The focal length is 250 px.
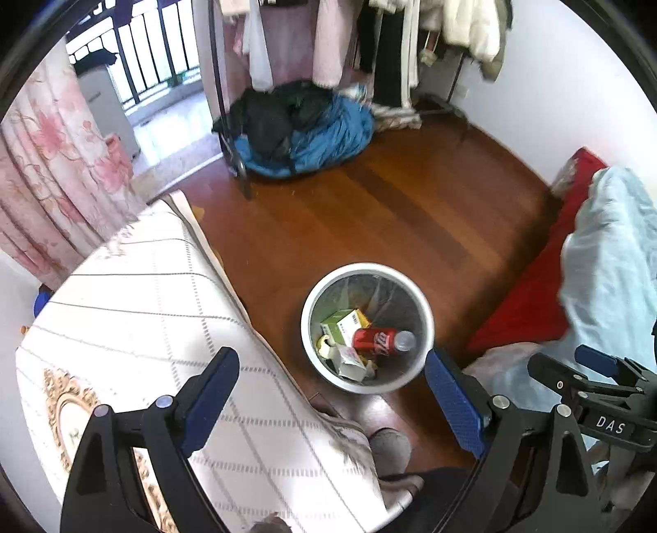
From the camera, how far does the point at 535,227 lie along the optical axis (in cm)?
97.1

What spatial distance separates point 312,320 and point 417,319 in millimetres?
206

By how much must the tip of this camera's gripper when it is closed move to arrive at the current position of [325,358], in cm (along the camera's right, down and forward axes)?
(-1.3, 14.6, 41.0)

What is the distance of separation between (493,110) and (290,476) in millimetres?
1876

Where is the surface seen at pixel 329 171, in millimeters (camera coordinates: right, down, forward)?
(-10, -441, 992)

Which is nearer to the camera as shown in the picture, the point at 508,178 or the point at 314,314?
the point at 314,314

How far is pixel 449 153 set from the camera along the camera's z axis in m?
1.14

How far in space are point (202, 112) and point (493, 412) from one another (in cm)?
199.2

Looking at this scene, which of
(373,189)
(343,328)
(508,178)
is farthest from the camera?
(508,178)

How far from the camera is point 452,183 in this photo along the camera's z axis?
3.371ft

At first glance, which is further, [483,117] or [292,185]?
[483,117]

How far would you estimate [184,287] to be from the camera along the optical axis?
0.28 metres

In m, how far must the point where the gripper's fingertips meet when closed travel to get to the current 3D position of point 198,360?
0.19

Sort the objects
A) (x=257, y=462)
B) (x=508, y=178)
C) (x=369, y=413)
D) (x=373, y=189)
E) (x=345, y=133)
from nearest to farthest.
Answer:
(x=257, y=462)
(x=369, y=413)
(x=345, y=133)
(x=373, y=189)
(x=508, y=178)

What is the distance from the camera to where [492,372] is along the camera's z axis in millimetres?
363

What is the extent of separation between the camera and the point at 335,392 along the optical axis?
0.63 metres

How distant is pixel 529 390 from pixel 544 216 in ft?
4.37

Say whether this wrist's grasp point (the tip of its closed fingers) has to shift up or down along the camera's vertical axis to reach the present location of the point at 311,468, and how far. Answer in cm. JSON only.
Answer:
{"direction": "down", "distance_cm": 15.6}

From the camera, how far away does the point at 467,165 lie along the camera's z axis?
1117 millimetres

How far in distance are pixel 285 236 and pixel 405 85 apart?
0.75 metres

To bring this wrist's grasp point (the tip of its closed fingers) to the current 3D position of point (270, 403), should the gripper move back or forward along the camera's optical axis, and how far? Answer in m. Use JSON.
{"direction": "forward", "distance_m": 0.097}

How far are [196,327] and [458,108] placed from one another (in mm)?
1848

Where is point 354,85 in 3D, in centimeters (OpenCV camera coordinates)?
(9.5, -79.4, 81.8)

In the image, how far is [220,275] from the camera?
1.186 ft

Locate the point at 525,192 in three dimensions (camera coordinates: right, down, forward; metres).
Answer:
(1.131, -0.493, 1.088)

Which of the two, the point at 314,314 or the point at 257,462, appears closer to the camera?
the point at 257,462

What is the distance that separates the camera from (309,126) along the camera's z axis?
77.7 centimetres
